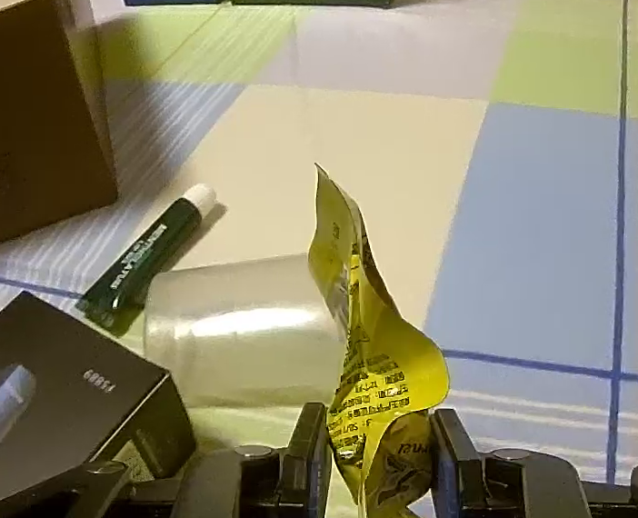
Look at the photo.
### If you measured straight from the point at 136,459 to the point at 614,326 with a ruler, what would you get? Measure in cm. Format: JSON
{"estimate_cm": 18.2}

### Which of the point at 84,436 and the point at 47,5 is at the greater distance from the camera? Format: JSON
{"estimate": "point at 47,5"}

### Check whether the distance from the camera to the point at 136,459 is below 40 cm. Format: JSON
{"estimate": true}

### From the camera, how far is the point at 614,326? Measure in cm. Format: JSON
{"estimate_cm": 24.7}

